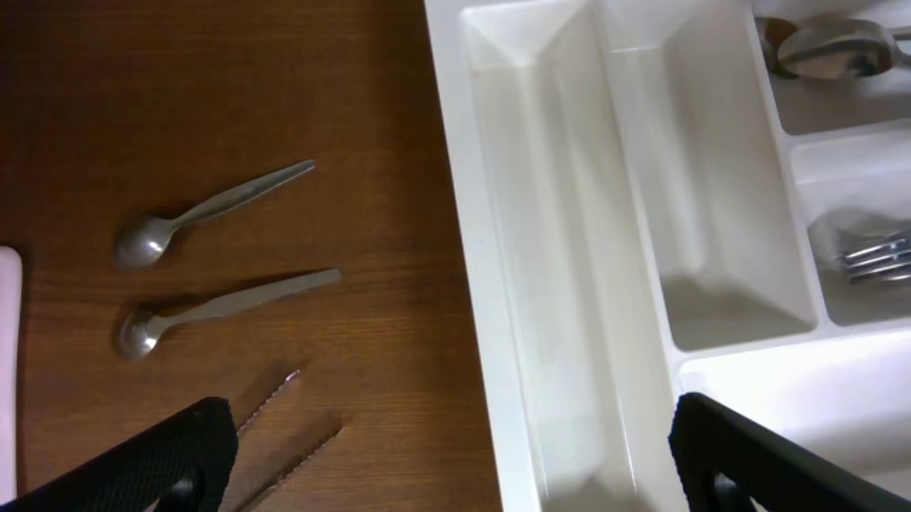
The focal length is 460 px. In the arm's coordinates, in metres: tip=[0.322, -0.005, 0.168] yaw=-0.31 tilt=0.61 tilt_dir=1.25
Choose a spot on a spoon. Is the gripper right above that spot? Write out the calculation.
Spoon: at (140, 246)
Going straight down, the gripper lands at: (452, 361)
Gap right in the picture ≈ -0.185 m
Gap up in the picture ≈ 0.064 m
Picture right, in the arm's axes = (cos(yaw), sin(yaw)) = (cos(-0.31), sin(-0.31)) = (0.952, -0.305)
Picture up, in the arm's axes = (-sin(yaw), cos(yaw)) = (0.305, 0.952)
Move = gap right × picture right + gap up × picture up = -0.185 × (0.952, -0.305) + 0.064 × (0.305, 0.952) = (-0.157, 0.117) m
New position = tip + move = (0.322, -0.005) + (-0.157, 0.117) = (0.165, 0.112) m
Distance to move = √((-0.157)² + 0.117²) = 0.196 m
Lined up (within 0.02 m)? 0.196 ≥ 0.02, so no
